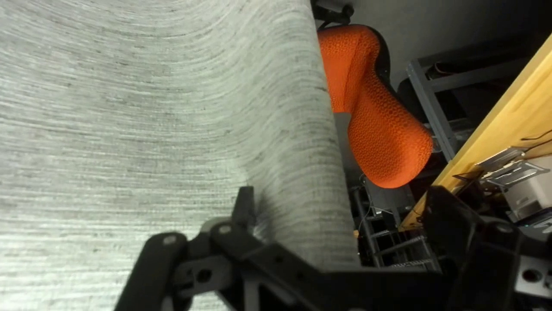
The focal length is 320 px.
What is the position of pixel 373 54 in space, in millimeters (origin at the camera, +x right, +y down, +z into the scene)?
(346, -370, 1146)

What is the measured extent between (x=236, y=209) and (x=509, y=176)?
7.481 feet

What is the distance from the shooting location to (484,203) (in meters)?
2.131

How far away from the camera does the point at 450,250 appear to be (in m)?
0.137

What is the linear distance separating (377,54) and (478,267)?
1167mm

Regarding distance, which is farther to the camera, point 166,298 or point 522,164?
point 522,164

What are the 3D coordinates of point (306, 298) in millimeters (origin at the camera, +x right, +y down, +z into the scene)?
(7, 34, 76)

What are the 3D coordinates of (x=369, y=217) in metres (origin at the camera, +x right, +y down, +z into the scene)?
(1.134, 0.739, 3.896)

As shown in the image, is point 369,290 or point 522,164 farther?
point 522,164

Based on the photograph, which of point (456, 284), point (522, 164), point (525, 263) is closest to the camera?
point (456, 284)

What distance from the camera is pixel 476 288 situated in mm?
79

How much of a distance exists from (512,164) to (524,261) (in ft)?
7.035

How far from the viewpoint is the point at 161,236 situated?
0.353 feet

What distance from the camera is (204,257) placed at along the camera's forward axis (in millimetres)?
110

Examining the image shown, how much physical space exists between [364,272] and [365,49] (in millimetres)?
1180

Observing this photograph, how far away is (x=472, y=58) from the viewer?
2.210 metres

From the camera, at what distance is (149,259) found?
98mm

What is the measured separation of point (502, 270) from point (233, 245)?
0.257ft

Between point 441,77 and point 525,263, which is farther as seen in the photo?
point 441,77

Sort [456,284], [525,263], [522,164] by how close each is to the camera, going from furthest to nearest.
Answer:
1. [522,164]
2. [525,263]
3. [456,284]

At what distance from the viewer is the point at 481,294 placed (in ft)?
0.250

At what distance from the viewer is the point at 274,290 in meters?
0.084

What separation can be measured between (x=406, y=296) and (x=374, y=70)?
114.9 cm
